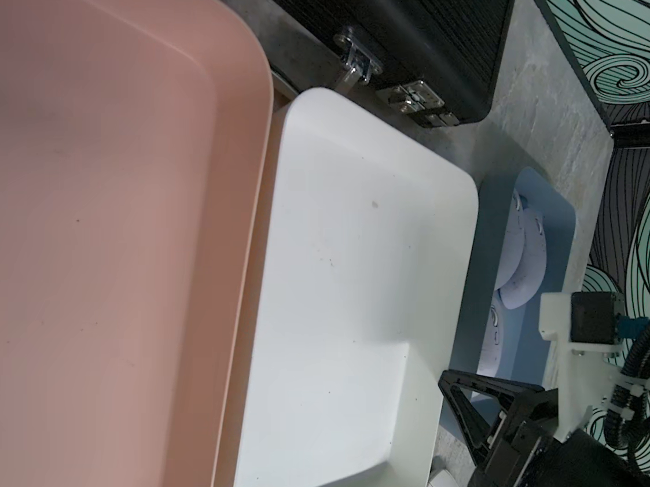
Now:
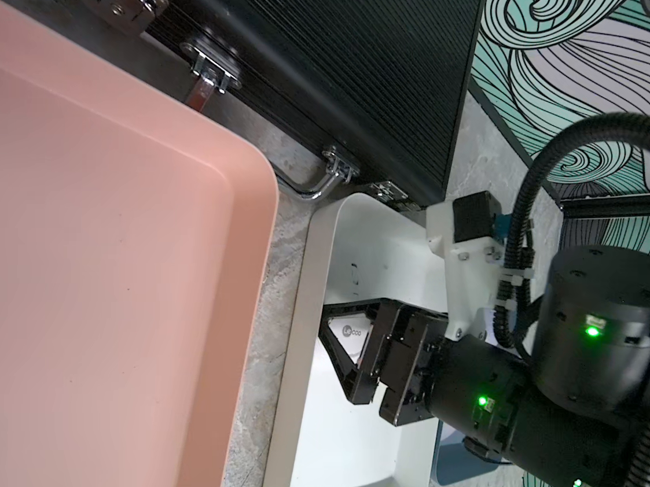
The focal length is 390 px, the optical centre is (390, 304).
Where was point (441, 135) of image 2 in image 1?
[491, 19]
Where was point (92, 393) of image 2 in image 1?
[44, 357]
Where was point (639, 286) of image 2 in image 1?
moved
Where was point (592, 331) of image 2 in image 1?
moved
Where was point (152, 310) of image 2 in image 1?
[116, 250]
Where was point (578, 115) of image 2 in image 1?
out of view
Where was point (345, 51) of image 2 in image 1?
out of view
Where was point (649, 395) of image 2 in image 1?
moved
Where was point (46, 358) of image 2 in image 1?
out of view
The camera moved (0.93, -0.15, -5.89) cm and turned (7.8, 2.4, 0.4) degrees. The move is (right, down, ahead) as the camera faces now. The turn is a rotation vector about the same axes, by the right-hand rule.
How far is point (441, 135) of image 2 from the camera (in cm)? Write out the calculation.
Same point in image 1: (491, 19)
Lens distortion: small, but non-square pixels can throw off triangulation
Estimated depth ≈ 33.2 cm
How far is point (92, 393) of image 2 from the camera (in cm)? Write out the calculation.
Same point in image 1: (44, 357)
Lens distortion: small
Without the rotation = (44, 357) rotated by (-7.8, -2.4, -0.4) degrees = (3, 418)
Disparity in x = 3 - 92 = -89 px
Pixels from centre = 3 - 390 = -387 px
Depth = (focal length * move right - pixels from centre * move ahead) / disparity = (390 * 0.93 - (-387) * (-5.89)) / (-89) = (362.7 - 2279.43) / (-89) = -1916.73 / (-89) = 21.5 cm
